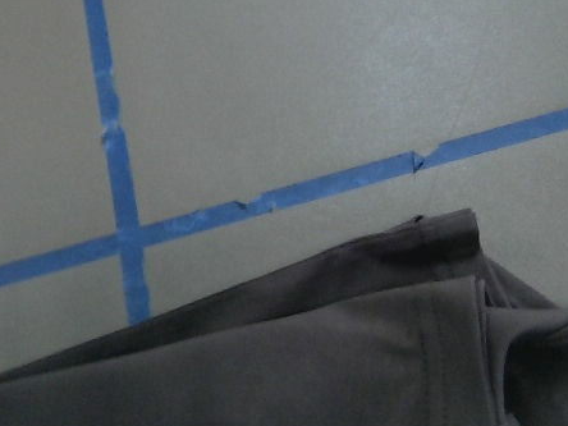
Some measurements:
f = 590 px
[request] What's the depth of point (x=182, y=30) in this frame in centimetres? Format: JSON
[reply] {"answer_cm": 30.4}
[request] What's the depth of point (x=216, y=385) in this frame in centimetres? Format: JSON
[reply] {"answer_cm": 21.6}
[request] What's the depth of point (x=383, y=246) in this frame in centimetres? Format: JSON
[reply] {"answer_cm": 22.9}
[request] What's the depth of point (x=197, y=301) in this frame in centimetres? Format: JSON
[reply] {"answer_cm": 23.4}
